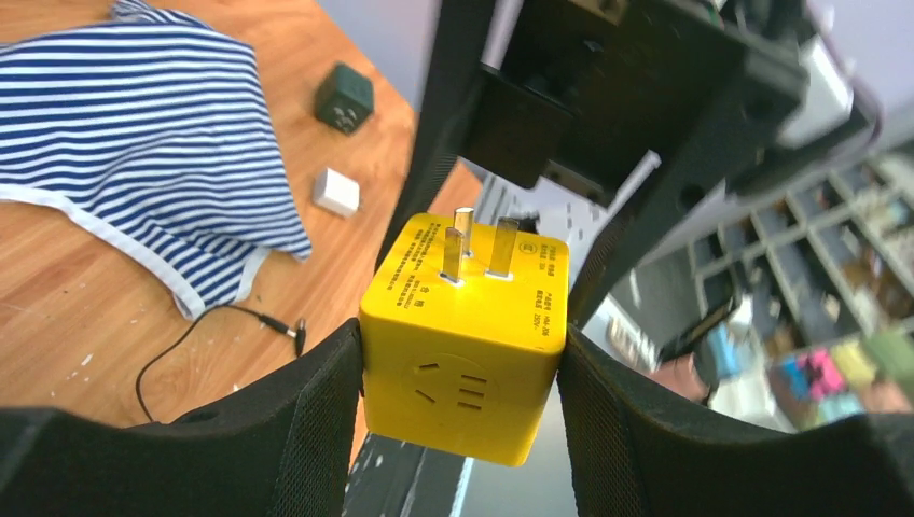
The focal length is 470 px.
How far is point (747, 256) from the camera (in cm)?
443.1
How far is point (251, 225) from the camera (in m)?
0.42
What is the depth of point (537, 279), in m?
0.14
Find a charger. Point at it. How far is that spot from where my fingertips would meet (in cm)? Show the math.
Where the fingertips would meet: pixel (463, 321), depth ≈ 14.9 cm
Charger: pixel (465, 302), depth ≈ 13.3 cm
Forward = object depth - fingertip depth = 13.3 - 14.9 = -1.6 cm
Right of the fingertips ≈ 0.1 cm
Down from the fingertips ≈ -0.7 cm
Distance = √(forward² + right² + down²) = √((-1.6)² + 0.1² + (-0.7)²) = 1.7 cm
